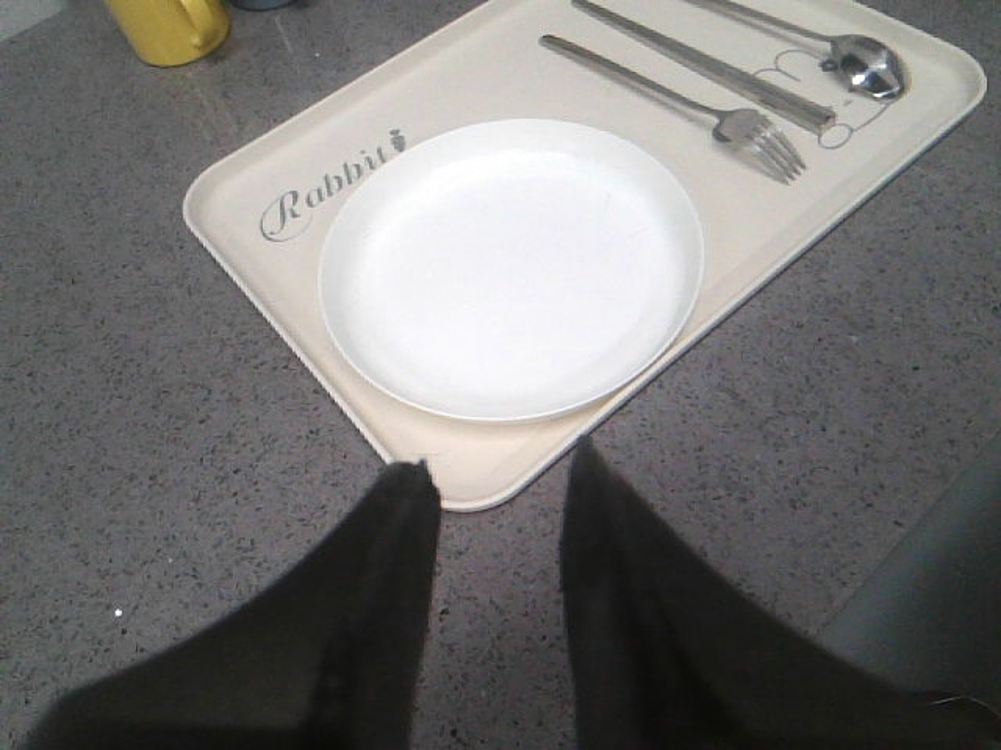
width (the plate) - 7 inches.
